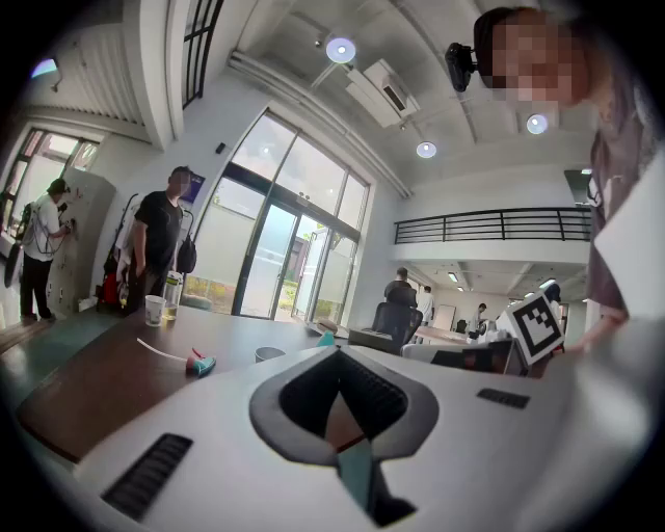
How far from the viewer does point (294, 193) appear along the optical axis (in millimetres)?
2977

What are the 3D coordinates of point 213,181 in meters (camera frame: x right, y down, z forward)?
(-1.860, -1.311, 1.881)

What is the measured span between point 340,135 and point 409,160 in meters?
2.55

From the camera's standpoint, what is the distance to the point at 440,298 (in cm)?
613.0

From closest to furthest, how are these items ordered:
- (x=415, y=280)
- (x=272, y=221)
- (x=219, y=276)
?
(x=219, y=276)
(x=272, y=221)
(x=415, y=280)

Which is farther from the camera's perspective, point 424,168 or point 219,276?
point 424,168

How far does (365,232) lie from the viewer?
13.131ft

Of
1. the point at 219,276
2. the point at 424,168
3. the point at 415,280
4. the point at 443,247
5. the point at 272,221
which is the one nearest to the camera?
the point at 219,276

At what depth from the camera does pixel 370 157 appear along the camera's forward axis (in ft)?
11.63

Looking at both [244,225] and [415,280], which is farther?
[415,280]

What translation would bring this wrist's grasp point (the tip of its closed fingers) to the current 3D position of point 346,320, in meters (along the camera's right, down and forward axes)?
(0.276, 1.272, 3.615)

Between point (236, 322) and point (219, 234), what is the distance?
2.32m

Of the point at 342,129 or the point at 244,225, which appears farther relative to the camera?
the point at 342,129

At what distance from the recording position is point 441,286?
6.09m

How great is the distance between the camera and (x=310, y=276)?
3.54 meters

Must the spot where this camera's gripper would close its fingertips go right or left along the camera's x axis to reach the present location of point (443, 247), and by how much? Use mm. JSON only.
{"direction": "right", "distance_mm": 2676}

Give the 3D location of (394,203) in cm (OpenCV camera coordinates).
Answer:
(191.8, -205.5, 470.0)

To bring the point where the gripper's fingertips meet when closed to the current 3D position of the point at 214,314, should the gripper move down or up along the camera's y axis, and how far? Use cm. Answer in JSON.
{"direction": "down", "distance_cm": 18.2}

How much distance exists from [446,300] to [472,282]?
5.107ft

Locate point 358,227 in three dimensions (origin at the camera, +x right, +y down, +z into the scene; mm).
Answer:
(652, -1074, 4155)

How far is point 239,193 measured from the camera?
7.879ft

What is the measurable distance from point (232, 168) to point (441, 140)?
16.874 ft

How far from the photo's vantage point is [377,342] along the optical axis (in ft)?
2.63

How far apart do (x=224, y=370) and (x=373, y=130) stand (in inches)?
210.66

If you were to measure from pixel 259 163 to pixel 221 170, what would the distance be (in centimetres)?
78.9

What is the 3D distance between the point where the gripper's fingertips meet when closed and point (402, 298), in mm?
1482

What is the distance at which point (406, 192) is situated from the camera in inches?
179.19
